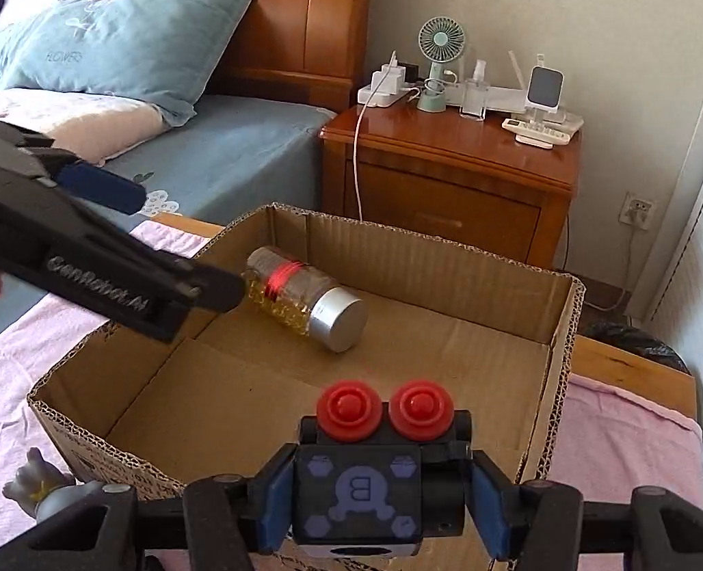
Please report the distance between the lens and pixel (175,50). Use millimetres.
About 950 mm
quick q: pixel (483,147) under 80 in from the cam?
Yes
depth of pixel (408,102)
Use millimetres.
About 1075 mm
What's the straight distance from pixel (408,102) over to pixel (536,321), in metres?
About 0.838 m
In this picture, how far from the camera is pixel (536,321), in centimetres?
About 35.8 cm
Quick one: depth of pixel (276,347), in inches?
About 14.0 in
